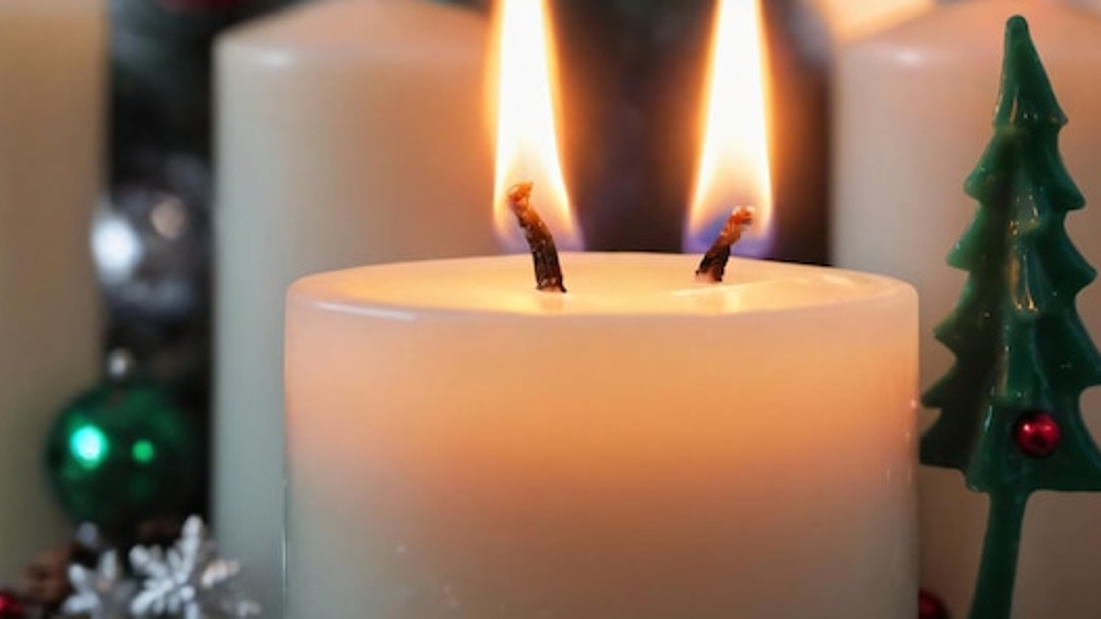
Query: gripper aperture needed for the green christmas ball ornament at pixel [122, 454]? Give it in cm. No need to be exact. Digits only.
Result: 4
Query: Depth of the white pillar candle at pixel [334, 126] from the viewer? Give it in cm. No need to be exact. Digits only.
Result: 66
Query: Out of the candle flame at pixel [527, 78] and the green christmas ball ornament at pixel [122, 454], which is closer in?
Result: candle flame
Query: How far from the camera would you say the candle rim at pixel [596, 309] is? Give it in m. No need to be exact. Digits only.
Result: 0.50
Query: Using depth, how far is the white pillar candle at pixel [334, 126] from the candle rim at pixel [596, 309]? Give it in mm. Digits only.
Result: 173
